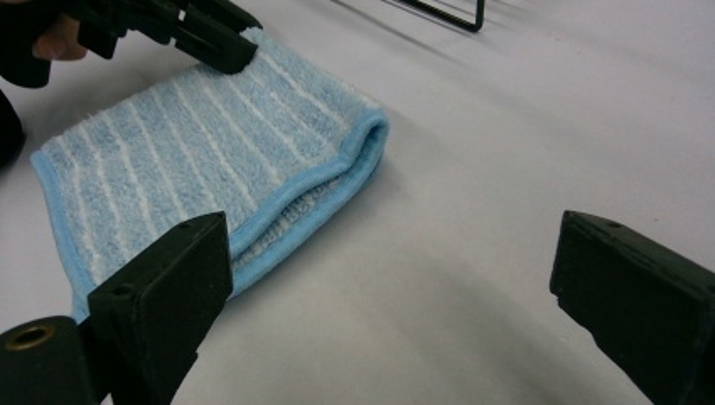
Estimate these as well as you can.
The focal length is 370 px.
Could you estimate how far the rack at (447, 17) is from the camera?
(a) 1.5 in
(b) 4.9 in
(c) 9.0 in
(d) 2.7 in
(c) 9.0 in
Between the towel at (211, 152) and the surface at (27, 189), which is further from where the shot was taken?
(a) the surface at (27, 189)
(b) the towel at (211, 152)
(a) the surface at (27, 189)
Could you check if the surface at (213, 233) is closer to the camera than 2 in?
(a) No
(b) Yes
(a) No
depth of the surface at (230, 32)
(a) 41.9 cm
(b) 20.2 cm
(b) 20.2 cm
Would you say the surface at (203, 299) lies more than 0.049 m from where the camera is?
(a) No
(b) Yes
(b) Yes
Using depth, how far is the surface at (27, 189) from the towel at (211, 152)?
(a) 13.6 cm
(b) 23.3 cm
(a) 13.6 cm
